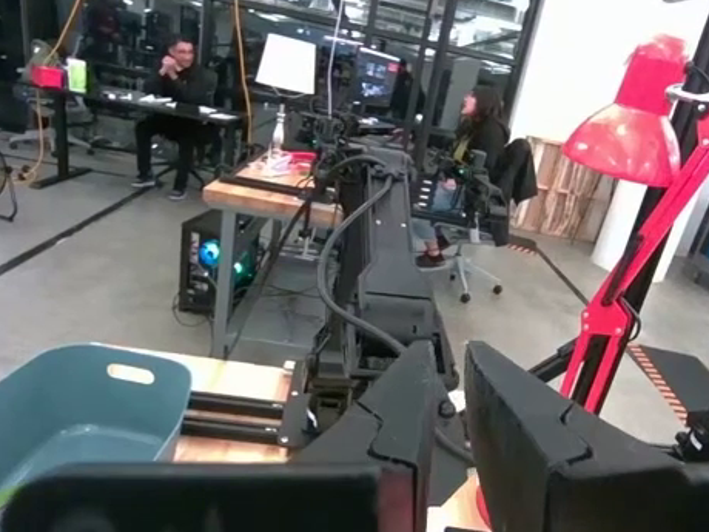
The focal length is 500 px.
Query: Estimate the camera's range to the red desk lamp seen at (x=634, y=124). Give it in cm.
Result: 47.3
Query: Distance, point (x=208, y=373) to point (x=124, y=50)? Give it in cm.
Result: 415.3
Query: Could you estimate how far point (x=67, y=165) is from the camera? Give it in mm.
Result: 4210
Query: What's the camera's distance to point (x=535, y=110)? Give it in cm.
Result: 402.4
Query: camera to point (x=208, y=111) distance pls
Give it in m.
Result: 3.618
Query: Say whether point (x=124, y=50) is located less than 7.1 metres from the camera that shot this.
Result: Yes
